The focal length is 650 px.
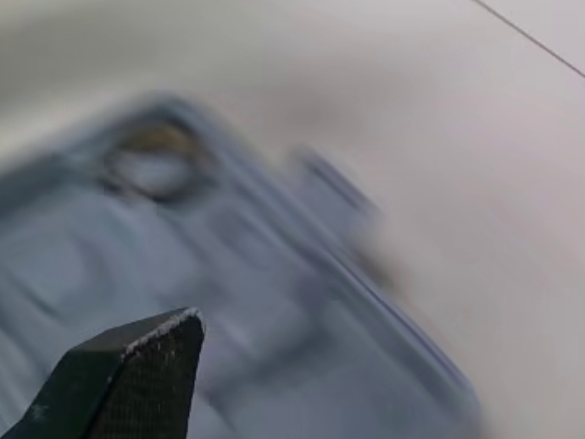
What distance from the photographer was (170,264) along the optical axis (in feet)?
0.85

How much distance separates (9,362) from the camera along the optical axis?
0.23m

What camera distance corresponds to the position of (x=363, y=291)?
0.24 m

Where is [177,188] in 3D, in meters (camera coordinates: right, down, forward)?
(-0.048, -0.012, 0.284)

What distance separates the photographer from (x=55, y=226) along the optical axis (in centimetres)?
27.6

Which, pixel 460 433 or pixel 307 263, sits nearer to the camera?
pixel 460 433

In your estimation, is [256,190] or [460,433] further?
[256,190]

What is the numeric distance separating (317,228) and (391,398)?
0.07 m

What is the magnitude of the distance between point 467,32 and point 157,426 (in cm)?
34.1

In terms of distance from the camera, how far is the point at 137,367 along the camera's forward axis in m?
0.08

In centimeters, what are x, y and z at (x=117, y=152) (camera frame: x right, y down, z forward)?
(-7.6, -2.9, 29.8)

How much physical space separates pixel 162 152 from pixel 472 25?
198mm

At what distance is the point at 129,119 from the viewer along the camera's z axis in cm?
30.0

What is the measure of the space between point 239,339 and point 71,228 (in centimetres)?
9.0

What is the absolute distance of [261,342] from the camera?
0.23m

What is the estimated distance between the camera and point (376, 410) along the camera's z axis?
0.701 ft

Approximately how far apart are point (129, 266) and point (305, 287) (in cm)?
7.1

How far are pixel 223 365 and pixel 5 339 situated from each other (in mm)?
78

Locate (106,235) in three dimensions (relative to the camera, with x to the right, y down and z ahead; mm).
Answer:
(-75, 7, 272)

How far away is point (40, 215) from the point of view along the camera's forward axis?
0.919 feet

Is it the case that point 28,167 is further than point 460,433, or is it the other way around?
point 28,167
